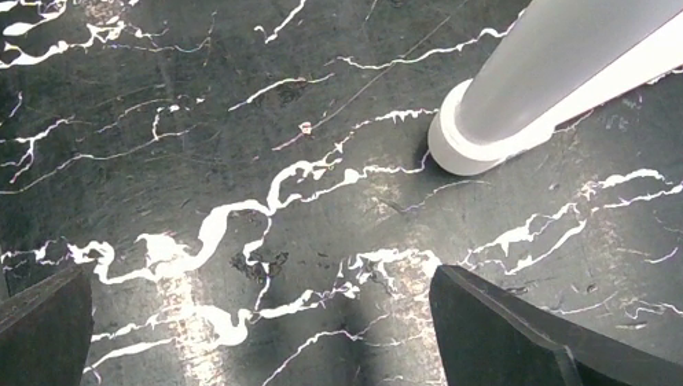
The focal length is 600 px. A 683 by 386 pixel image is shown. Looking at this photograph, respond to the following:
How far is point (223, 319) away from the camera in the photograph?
27.4cm

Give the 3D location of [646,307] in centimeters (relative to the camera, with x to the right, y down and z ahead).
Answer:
(13.5, 5.1, 28.1)

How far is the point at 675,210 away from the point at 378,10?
0.545ft

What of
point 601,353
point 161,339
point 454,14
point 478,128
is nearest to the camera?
point 601,353

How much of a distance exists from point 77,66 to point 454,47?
18.9cm

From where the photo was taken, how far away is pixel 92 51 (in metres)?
0.293

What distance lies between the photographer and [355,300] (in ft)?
0.910

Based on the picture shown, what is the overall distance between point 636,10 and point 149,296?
22.8 cm

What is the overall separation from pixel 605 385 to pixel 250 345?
21.3 centimetres

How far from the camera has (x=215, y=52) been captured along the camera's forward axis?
295mm

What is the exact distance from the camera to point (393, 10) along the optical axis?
301 millimetres

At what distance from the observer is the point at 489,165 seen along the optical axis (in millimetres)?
256

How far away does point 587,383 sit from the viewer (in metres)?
0.082

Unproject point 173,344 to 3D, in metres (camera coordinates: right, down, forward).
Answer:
(-0.079, 0.071, 0.271)

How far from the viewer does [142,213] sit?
0.921ft

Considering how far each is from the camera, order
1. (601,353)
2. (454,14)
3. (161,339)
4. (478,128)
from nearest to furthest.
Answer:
(601,353) < (478,128) < (161,339) < (454,14)

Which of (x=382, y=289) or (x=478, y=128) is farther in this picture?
(x=382, y=289)

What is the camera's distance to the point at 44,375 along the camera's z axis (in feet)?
0.358

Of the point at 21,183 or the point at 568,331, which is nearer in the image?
the point at 568,331

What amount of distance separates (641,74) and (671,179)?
52mm

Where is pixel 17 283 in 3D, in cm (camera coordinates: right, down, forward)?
(-15.8, 4.4, 27.3)

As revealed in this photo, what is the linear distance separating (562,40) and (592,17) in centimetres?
1.4
